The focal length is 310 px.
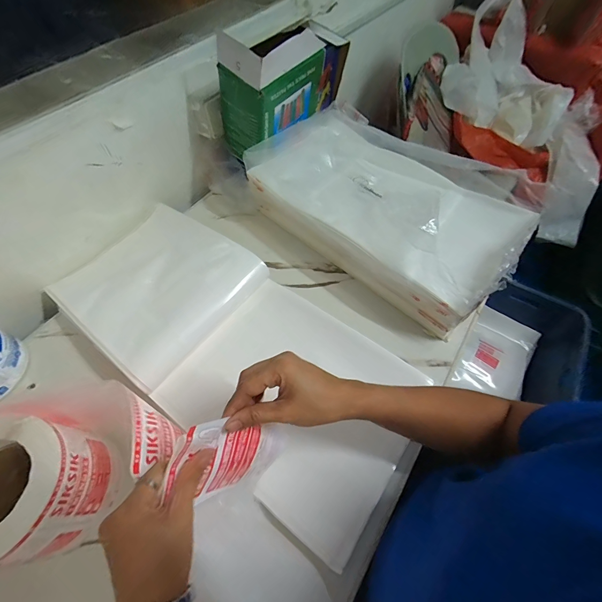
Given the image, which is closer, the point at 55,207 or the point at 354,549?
the point at 354,549

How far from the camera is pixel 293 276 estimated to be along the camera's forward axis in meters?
0.578

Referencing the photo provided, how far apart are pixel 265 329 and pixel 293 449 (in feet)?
0.586

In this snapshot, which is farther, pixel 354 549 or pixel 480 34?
pixel 480 34

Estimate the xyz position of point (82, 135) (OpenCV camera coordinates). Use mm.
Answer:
(-339, -257, 479)

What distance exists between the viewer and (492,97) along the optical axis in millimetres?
1066

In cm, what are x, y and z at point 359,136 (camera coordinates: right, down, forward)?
(12.1, -34.1, 64.2)

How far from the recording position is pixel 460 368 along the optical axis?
111.3 cm

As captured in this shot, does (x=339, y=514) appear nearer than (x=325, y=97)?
Yes

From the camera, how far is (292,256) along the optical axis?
0.595 m

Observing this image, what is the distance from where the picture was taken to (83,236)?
571 mm

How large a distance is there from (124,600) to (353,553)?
0.240 metres

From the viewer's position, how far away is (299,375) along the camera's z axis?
29.6cm

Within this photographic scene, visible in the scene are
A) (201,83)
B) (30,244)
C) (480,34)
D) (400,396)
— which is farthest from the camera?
(480,34)

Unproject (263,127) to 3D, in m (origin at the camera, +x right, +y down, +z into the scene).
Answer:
(-0.067, -0.310, 0.553)

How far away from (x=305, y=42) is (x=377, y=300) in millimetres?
493

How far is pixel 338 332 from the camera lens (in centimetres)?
48.2

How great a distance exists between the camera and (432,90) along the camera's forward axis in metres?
1.013

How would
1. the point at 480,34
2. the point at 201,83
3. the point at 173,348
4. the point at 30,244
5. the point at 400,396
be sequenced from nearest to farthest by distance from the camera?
the point at 400,396 → the point at 173,348 → the point at 30,244 → the point at 201,83 → the point at 480,34

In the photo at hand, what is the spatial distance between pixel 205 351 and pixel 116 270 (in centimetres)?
22.5

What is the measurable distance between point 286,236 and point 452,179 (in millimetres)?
330

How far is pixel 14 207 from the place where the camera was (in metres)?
0.463

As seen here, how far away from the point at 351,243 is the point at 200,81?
1.338ft
